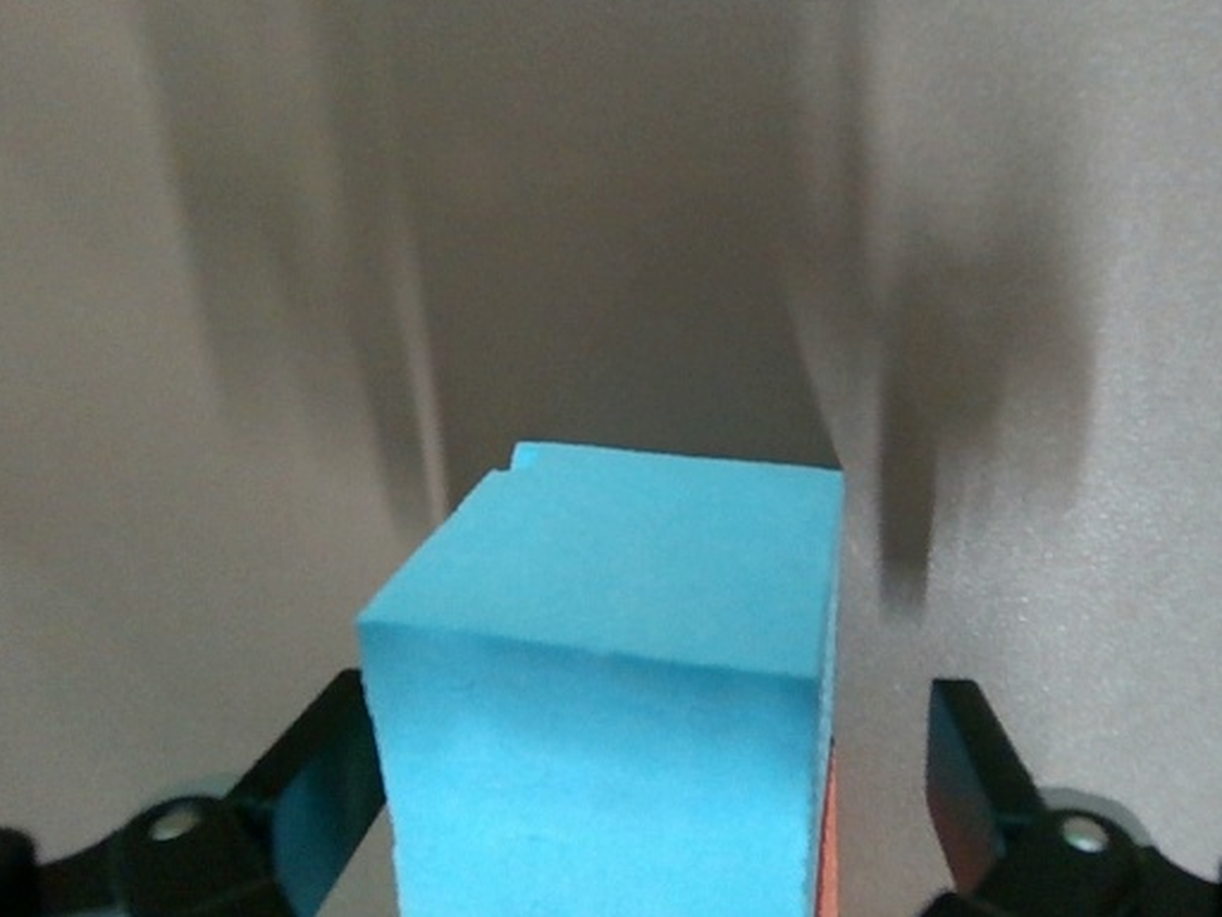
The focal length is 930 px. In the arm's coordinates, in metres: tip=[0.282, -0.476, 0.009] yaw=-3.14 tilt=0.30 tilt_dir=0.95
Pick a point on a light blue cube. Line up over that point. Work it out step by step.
Light blue cube: pixel (619, 729)
Going straight down, the gripper lands at: (660, 727)
Gap right in the image: about 0.005 m (as if seen from straight overhead; perspective puts the point's pixel left of the landing spot)
Gap up in the image: about 0.033 m
Image right, in the arm's axes = (cos(yaw), sin(yaw)) = (cos(-3.14), sin(-3.14)) = (-1.000, -0.002)
Image up, in the arm's axes = (-sin(yaw), cos(yaw)) = (0.002, -1.000)
Move = gap right * image right + gap up * image up = 0.005 * (-1.000, -0.002) + 0.033 * (0.002, -1.000) = (-0.005, -0.033) m
Target = tip + move = (0.282, -0.476) + (-0.005, -0.033) = (0.277, -0.509) m
Length of the move = sqrt((-0.005)^2 + (-0.033)^2) = 0.033 m
Lined up before the move (within 0.02 m)? 0.033 >= 0.02, so no
